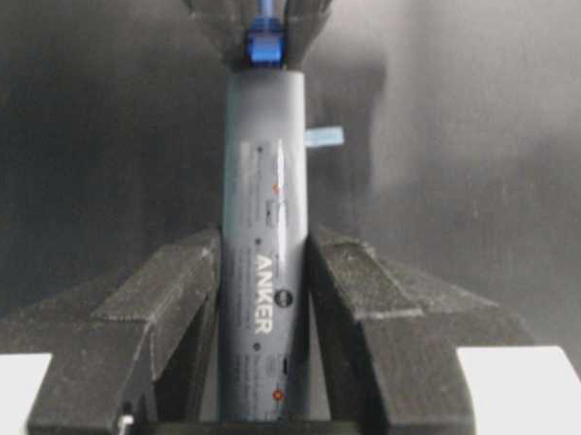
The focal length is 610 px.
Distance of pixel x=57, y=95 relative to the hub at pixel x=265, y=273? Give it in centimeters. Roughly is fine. They're about 11 centimeters apart.
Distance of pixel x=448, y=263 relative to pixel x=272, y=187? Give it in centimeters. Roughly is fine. They're about 8 centimeters apart.
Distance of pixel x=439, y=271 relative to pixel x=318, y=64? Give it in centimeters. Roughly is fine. They're about 8 centimeters apart.
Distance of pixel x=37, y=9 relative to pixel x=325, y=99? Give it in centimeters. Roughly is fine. They're about 10 centimeters apart.
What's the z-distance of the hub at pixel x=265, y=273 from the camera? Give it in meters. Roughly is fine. Depth: 0.15 meters.
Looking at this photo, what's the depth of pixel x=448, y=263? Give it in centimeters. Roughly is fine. The camera is 20 centimeters from pixel x=448, y=263.
